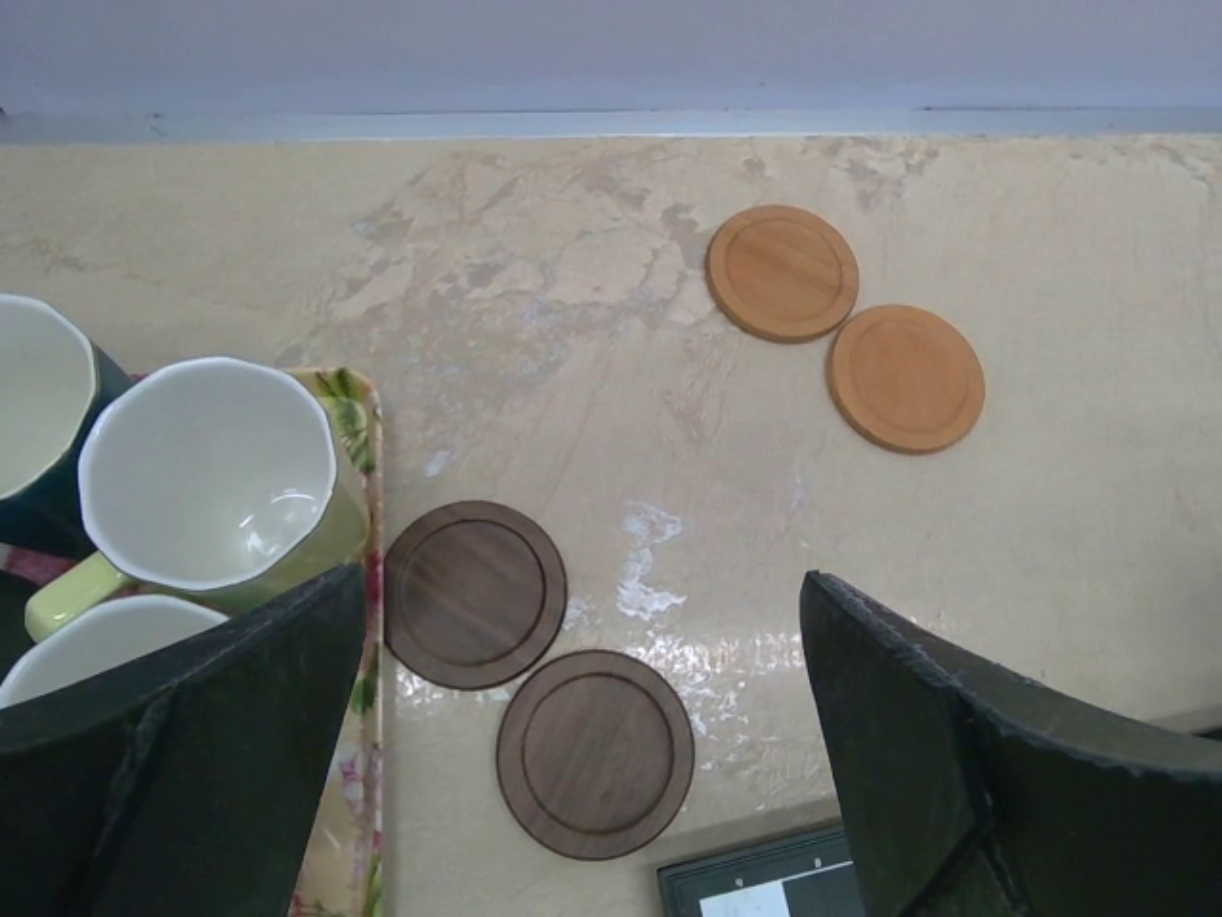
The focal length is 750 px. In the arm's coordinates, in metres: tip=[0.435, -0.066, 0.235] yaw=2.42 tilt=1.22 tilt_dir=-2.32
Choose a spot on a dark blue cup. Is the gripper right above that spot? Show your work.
Dark blue cup: pixel (58, 381)
Spot straight below the gripper: (566, 683)
Offset right in the picture ≈ -0.187 m
Offset up in the picture ≈ 0.093 m
Picture right, in the arm's axes = (cos(yaw), sin(yaw)) = (cos(2.42), sin(2.42)) = (-0.751, 0.661)
Picture up, in the arm's axes = (-sin(yaw), cos(yaw)) = (-0.661, -0.751)
Move = offset right × picture right + offset up × picture up = -0.187 × (-0.751, 0.661) + 0.093 × (-0.661, -0.751) = (0.079, -0.193) m
Target = tip + move = (0.435, -0.066) + (0.079, -0.193) = (0.514, -0.259) m
Length of the move = √(0.079² + (-0.193)²) = 0.209 m
Lined up (within 0.02 m)? 0.209 ≥ 0.02, so no
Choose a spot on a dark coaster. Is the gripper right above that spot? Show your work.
Dark coaster: pixel (478, 583)
Spot straight below the gripper: (566, 683)
Offset right in the picture ≈ -0.043 m
Offset up in the picture ≈ 0.046 m
Picture right, in the arm's axes = (cos(yaw), sin(yaw)) = (cos(2.42), sin(2.42)) = (-0.751, 0.661)
Picture up, in the arm's axes = (-sin(yaw), cos(yaw)) = (-0.661, -0.751)
Move = offset right × picture right + offset up × picture up = -0.043 × (-0.751, 0.661) + 0.046 × (-0.661, -0.751) = (0.002, -0.063) m
Target = tip + move = (0.435, -0.066) + (0.002, -0.063) = (0.437, -0.129) m
Length of the move = √(0.002² + (-0.063)²) = 0.063 m
Lined up (within 0.02 m)? 0.063 ≥ 0.02, so no
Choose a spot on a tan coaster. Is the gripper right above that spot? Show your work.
Tan coaster: pixel (905, 377)
Spot straight below the gripper: (566, 683)
Offset right in the picture ≈ 0.185 m
Offset up in the picture ≈ 0.167 m
Picture right, in the arm's axes = (cos(yaw), sin(yaw)) = (cos(2.42), sin(2.42)) = (-0.751, 0.661)
Picture up, in the arm's axes = (-sin(yaw), cos(yaw)) = (-0.661, -0.751)
Move = offset right × picture right + offset up × picture up = 0.185 × (-0.751, 0.661) + 0.167 × (-0.661, -0.751) = (-0.249, -0.003) m
Target = tip + move = (0.435, -0.066) + (-0.249, -0.003) = (0.186, -0.069) m
Length of the move = √((-0.249)² + (-0.003)²) = 0.249 m
Lined up (within 0.02 m)? 0.249 ≥ 0.02, so no
